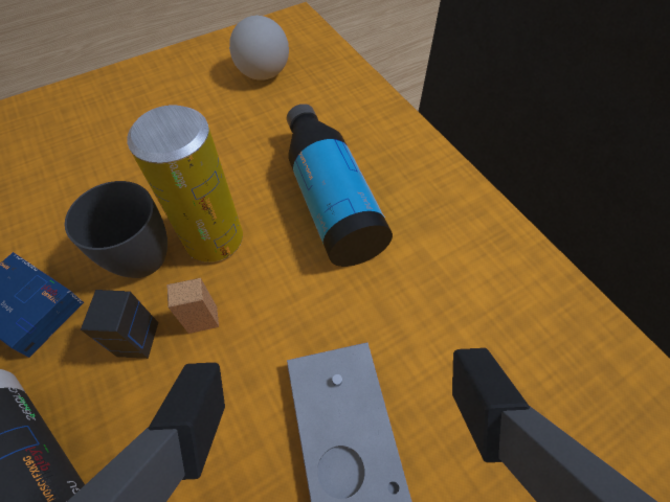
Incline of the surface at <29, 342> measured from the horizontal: 90 deg
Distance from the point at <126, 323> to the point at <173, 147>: 12.7 cm
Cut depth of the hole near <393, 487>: 0.5 cm
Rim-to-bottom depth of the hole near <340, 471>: 0.6 cm
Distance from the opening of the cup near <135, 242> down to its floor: 6.3 cm
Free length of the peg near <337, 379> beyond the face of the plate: 0.7 cm
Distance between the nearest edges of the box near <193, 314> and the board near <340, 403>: 6.6 cm
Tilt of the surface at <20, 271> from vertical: 90 deg
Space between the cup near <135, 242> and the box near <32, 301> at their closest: 2.8 cm
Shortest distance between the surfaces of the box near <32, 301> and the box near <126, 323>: 4.5 cm
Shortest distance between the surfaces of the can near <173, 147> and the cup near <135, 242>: 0.6 cm
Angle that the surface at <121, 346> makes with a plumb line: 0 deg
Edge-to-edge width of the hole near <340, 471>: 3.1 cm
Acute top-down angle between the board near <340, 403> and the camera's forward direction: 12 deg
